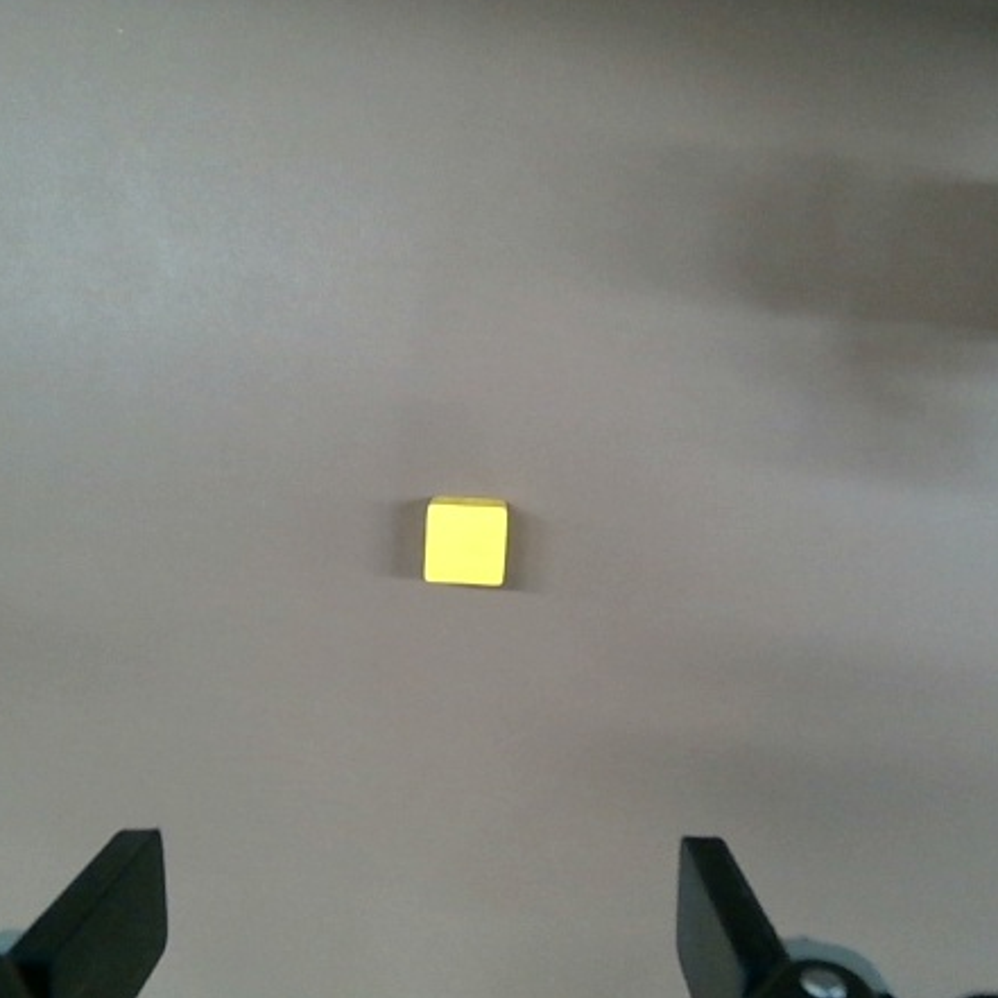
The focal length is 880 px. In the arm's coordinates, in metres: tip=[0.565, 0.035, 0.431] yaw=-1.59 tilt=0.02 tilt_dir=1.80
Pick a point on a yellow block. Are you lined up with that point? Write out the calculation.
Yellow block: at (465, 526)
Going straight down, the gripper lands at: (474, 561)
Offset right in the image ≈ -0.005 m
Offset up in the image ≈ 0.022 m
Image right, in the arm's axes = (cos(yaw), sin(yaw)) = (cos(-1.59), sin(-1.59)) = (-0.019, -1.000)
Image up, in the arm's axes = (-sin(yaw), cos(yaw)) = (1.000, -0.019)
Move = offset right × image right + offset up × image up = -0.005 × (-0.019, -1.000) + 0.022 × (1.000, -0.019) = (0.022, 0.005) m
Goal = tip + move = (0.565, 0.035) + (0.022, 0.005) = (0.587, 0.040) m
Length of the move = √(0.022² + 0.005²) = 0.023 m
Lined up (within 0.02 m)? 0.023 ≥ 0.02, so no
